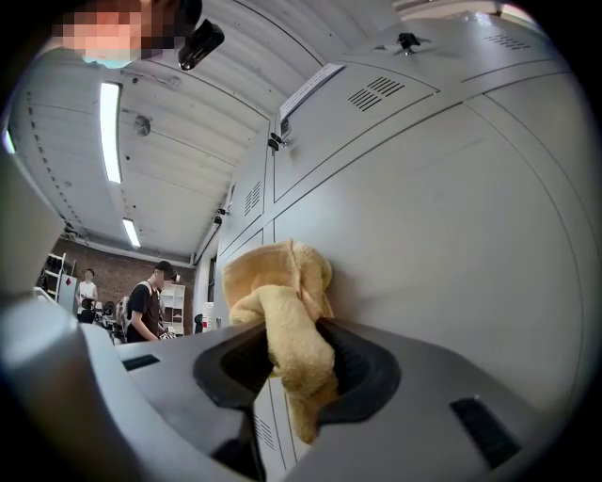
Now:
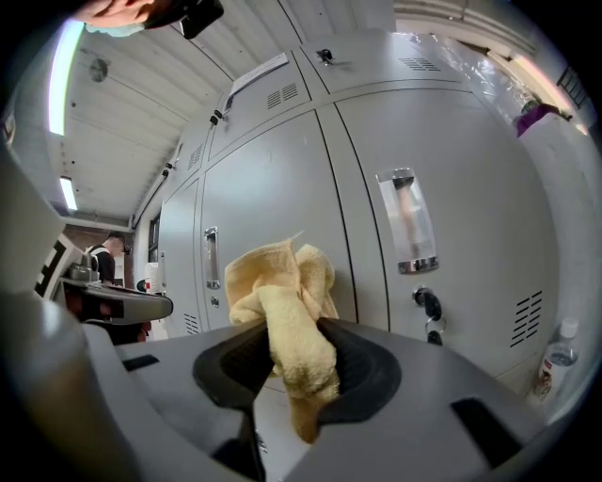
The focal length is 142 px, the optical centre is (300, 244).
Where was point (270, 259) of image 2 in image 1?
moved
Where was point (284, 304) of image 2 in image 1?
moved
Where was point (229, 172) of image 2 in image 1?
[325, 221]
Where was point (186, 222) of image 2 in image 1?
hidden
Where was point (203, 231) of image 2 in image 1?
hidden
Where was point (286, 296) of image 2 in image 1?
moved
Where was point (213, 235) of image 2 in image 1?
hidden
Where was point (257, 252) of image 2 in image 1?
moved
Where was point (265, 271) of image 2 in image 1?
moved
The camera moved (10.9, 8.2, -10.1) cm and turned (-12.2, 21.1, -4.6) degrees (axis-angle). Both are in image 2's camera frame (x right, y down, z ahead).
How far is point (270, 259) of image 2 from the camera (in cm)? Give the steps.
In image 1: it moved, so can't triangulate
Depth by eye ≈ 10.9 cm
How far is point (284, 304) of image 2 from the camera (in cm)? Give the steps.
In image 1: it moved, so can't triangulate
Depth by eye ≈ 8.6 cm
